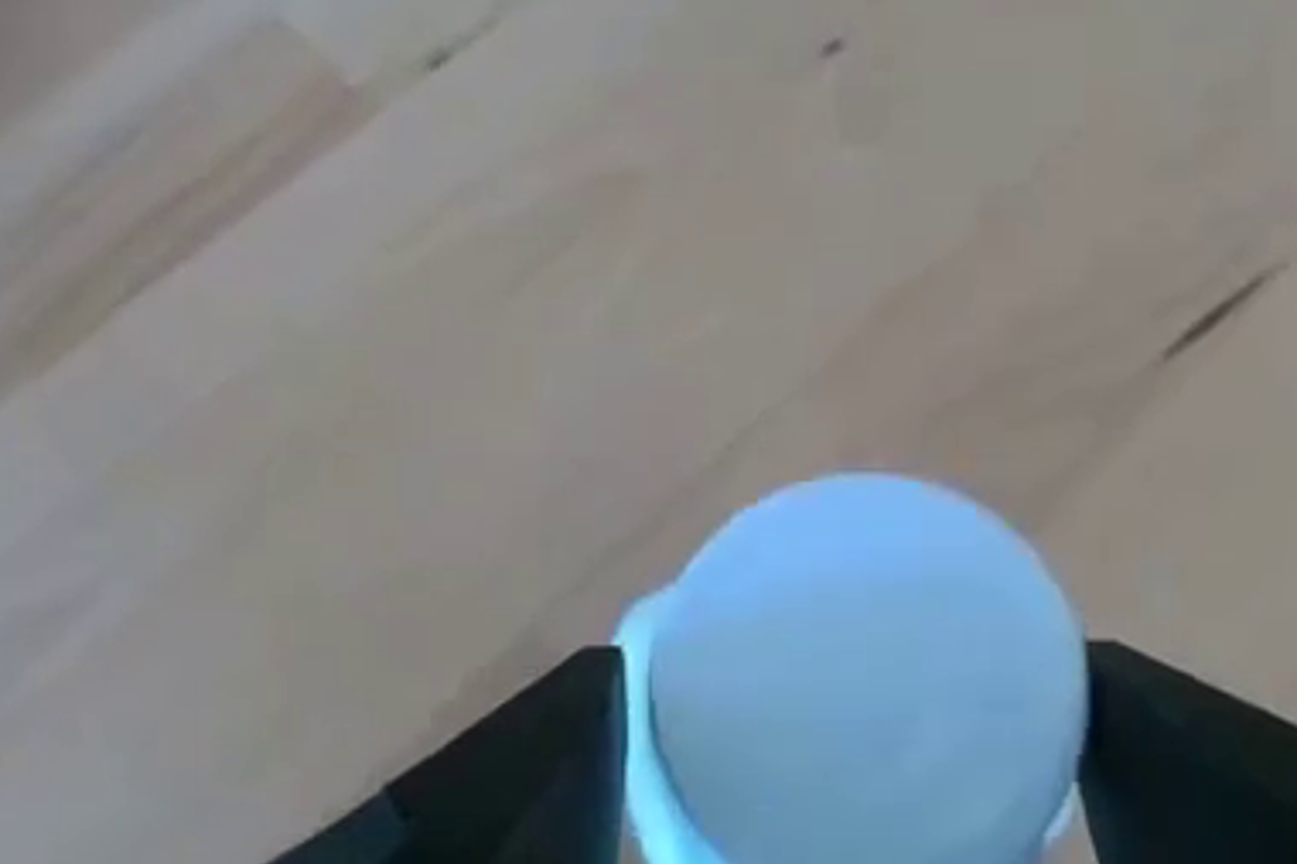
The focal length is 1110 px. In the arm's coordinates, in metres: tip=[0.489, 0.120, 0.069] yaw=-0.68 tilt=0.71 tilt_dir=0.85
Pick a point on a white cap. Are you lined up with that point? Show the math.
White cap: at (861, 694)
Spot straight below the gripper: (855, 707)
Error right in the picture ≈ -0.002 m
Error up in the picture ≈ -0.002 m
Picture right, in the arm's axes = (cos(yaw), sin(yaw)) = (cos(-0.68), sin(-0.68)) = (0.778, -0.629)
Picture up, in the arm's axes = (-sin(yaw), cos(yaw)) = (0.629, 0.778)
Move = error right × picture right + error up × picture up = -0.002 × (0.778, -0.629) + (-0.002) × (0.629, 0.778) = (-0.003, 0.000) m
Goal = tip + move = (0.489, 0.120) + (-0.003, 0.000) = (0.486, 0.120) m
Distance to move = √((-0.003)² + 0.000²) = 0.003 m
Lined up (within 0.02 m)? 0.003 < 0.02, so yes
